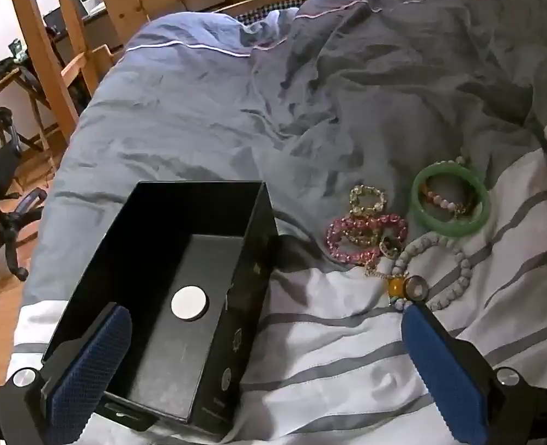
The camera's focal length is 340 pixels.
- From the camera's point of view, which is nearer: the point at (543, 286) or the point at (476, 152)? Reply in plain English.
- I'd say the point at (543, 286).
- From the camera's point of view, which is nearer: the point at (275, 154) or the point at (281, 64)? Reply in plain English.
- I'd say the point at (275, 154).
- From the camera's point of view, which is nearer: the point at (498, 140) or the point at (456, 334)? Reply in plain English.
- I'd say the point at (456, 334).
